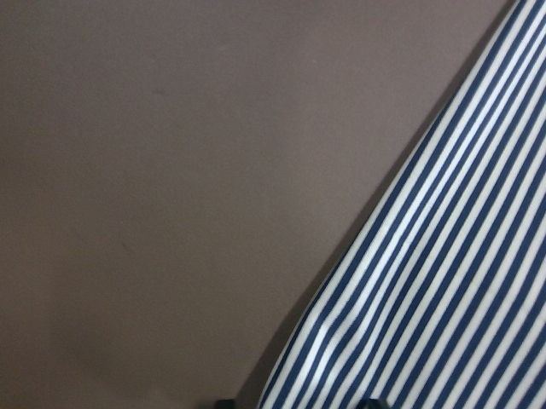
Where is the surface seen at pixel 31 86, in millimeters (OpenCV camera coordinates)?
(-104, -52, 171)

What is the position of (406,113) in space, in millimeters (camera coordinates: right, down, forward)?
(57, -40, 169)

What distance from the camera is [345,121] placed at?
16.8 centimetres

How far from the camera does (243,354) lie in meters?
0.158

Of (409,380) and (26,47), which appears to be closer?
(409,380)

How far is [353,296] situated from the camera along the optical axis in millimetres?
154

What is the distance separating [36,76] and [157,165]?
0.067m

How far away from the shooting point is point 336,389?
0.150 meters

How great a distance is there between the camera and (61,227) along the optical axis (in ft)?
0.538

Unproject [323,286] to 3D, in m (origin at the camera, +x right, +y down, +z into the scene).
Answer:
(0.020, 0.032, 0.157)

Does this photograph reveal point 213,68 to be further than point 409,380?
Yes

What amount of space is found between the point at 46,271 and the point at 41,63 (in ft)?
0.295

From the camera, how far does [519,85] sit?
16.4 centimetres

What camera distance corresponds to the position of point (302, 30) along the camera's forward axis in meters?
0.173

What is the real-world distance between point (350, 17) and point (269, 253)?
109mm

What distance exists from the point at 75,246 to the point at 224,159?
71 mm

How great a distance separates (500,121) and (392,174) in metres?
0.049

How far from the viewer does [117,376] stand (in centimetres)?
15.7

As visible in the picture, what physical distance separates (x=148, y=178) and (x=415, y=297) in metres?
0.118

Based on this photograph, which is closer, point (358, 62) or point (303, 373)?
point (303, 373)

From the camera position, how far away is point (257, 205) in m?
0.165
